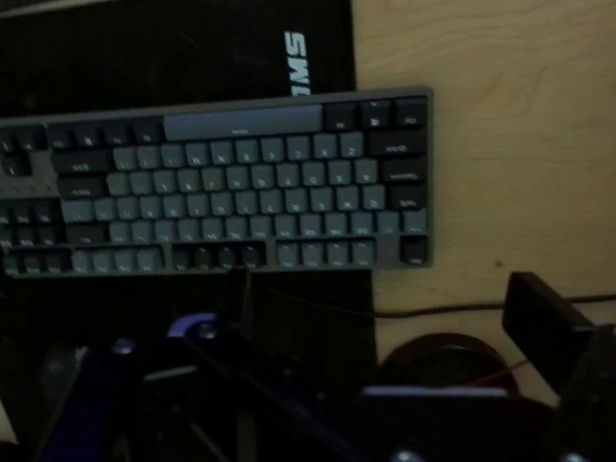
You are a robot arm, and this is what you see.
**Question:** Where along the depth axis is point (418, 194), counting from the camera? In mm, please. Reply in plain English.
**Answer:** From where the picture was taken, point (418, 194) is about 337 mm away.

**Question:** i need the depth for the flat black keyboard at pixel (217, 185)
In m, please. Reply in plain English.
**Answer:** Looking through the camera, the flat black keyboard at pixel (217, 185) is about 0.35 m away.

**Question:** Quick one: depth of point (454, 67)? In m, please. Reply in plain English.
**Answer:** The distance between the lens and point (454, 67) is 0.34 m.

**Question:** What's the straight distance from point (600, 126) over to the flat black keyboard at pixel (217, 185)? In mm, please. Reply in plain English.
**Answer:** The straight-line distance between point (600, 126) and the flat black keyboard at pixel (217, 185) is 280 mm.

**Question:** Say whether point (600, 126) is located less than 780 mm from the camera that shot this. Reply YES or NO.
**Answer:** YES

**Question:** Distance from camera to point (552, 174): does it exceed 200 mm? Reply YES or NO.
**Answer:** YES

